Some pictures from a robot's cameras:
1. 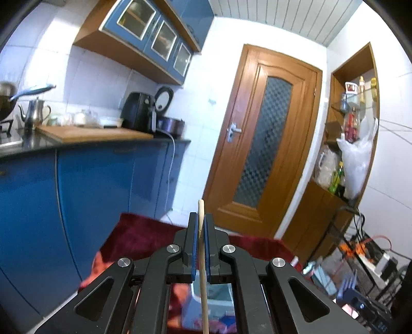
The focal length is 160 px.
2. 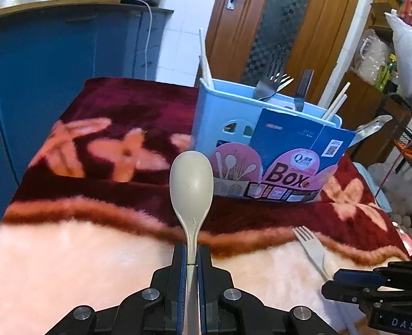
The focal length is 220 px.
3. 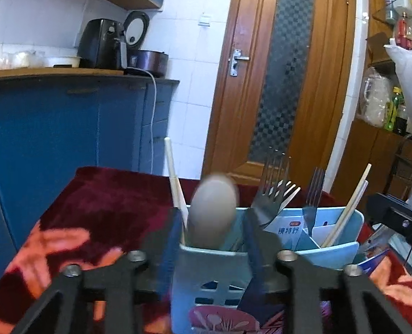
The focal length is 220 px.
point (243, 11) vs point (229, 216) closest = Point (229, 216)
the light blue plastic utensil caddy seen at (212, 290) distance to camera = 0.137 m
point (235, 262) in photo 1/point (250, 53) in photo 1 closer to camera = Point (235, 262) in photo 1
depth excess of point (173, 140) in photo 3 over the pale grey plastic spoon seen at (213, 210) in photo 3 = 1.438 m
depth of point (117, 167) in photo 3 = 1.001 m
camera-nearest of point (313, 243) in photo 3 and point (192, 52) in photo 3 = Point (313, 243) in photo 3
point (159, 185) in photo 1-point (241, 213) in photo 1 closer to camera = Point (159, 185) in photo 1
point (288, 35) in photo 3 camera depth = 1.158 m
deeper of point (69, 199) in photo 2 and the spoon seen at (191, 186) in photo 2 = Point (69, 199) in photo 2
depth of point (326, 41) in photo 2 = 1.141 m
